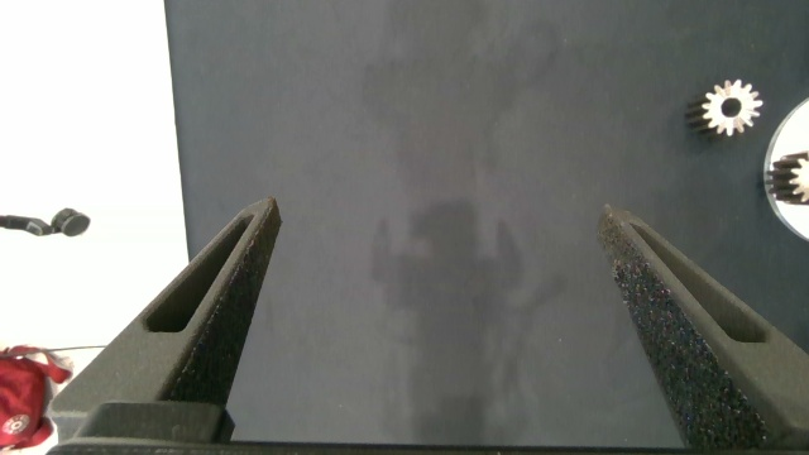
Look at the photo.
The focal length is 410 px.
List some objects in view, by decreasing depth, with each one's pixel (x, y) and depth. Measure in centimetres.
1. white round plate: [791, 137]; 32.9 cm
2. metal gear: [731, 108]; 32.2 cm
3. metal gear: [788, 181]; 31.5 cm

